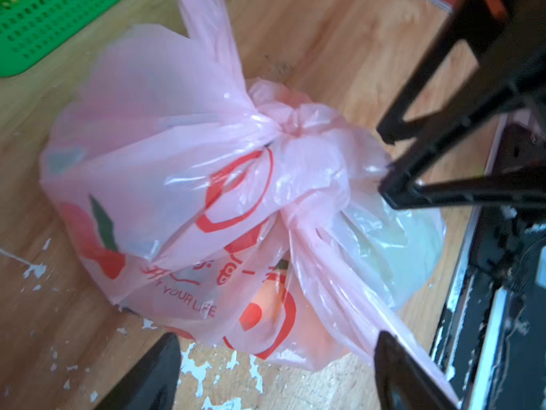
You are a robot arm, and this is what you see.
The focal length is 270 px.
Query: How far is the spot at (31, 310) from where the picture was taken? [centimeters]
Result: 22.6 cm.
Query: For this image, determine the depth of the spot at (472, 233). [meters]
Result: 0.312 m.
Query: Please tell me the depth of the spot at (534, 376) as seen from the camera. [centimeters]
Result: 27.8 cm.
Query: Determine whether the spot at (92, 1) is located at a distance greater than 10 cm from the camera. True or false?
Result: True.
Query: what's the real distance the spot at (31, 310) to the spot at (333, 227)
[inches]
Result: 10.0 in.
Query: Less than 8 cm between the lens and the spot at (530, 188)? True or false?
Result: False.
